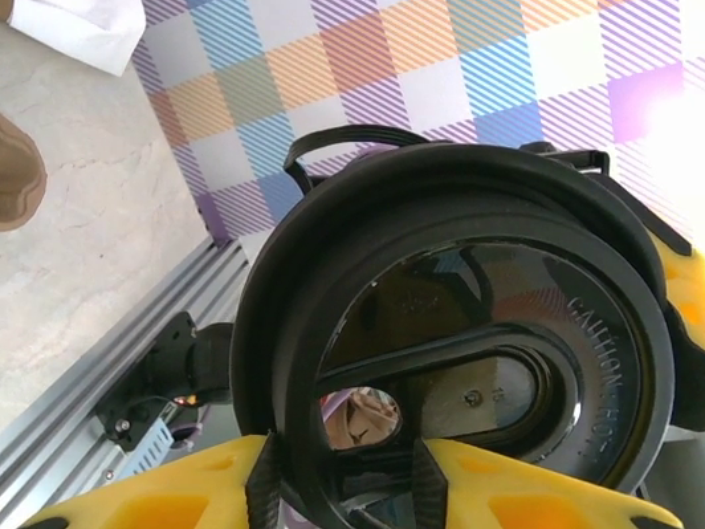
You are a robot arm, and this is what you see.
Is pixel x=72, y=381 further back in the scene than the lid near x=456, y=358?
Yes.

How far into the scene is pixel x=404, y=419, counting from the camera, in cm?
About 10.1 cm.

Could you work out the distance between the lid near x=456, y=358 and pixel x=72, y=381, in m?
Roughly 0.537 m in a straight line.

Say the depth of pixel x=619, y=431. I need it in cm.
Looks like 10.2 cm.

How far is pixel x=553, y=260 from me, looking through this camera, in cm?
Approximately 9.0 cm.

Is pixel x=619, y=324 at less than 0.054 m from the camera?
No.

